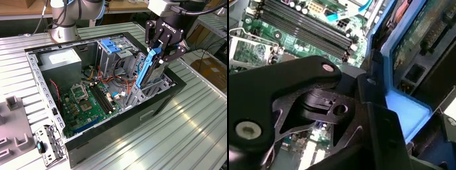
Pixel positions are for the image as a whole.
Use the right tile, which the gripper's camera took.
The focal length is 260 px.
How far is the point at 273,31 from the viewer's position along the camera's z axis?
0.399 m

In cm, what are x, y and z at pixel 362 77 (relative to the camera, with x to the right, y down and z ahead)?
(1.0, -0.4, 12.1)

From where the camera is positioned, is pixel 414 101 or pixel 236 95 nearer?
pixel 236 95

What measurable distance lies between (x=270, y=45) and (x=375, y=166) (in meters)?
0.357

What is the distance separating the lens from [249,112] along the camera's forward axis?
75 mm

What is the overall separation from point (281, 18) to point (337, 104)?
11.82 inches

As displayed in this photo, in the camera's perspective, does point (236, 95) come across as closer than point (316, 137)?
Yes

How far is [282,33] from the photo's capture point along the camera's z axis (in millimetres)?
398

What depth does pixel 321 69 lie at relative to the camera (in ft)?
0.357

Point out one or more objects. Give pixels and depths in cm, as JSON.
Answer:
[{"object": "disk", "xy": [409, 113], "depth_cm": 12.5}]

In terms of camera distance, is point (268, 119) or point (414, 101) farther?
point (414, 101)

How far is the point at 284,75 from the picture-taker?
9.6cm

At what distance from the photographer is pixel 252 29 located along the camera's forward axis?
1.309ft

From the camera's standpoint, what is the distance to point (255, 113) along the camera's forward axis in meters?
0.075

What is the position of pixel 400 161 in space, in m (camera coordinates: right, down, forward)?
(0.017, 0.023, 0.075)

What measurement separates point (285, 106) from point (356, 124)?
1.06 inches

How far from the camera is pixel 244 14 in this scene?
1.294 ft
